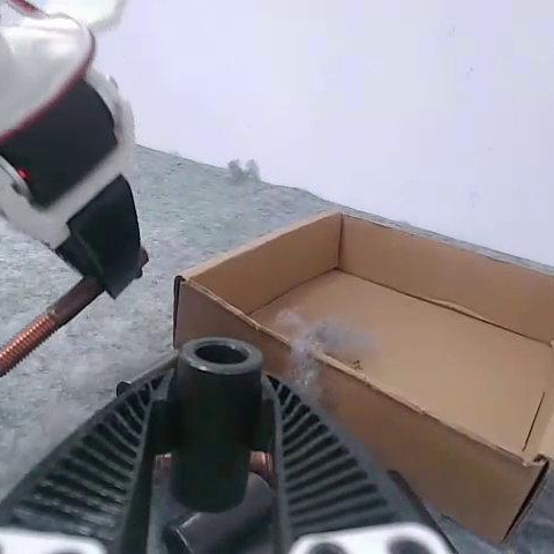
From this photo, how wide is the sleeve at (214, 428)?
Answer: 18 mm
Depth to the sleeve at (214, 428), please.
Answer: 107 mm
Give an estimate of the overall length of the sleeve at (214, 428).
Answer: 37 mm
